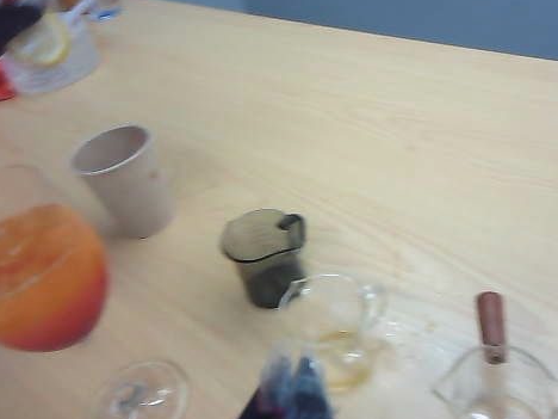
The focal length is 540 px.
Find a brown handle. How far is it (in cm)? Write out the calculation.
Location: (491, 322)
Edges: (487, 291), (496, 362)
Span in the image = √((496 − 487)² + (362 − 291)²) = 72 px
True span ≈ 4.6 cm
Distance = focal length × true span / span in the image = 540 × 4.6 / 72 = 34.5 cm
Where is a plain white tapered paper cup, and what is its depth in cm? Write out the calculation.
Location: (125, 178)
Edges: (102, 132), (153, 234)
Span in the image = √((153 − 102)² + (234 − 132)²) = 114 px
True span ≈ 11.1 cm
Distance = focal length × true span / span in the image = 540 × 11.1 / 114 = 52.6 cm
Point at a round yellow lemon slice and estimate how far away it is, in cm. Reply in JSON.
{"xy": [44, 45], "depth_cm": 44.6}
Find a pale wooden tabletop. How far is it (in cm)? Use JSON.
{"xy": [470, 160], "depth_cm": 55.3}
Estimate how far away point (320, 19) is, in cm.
226.1
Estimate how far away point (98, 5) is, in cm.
106.5
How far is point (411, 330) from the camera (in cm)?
40.7
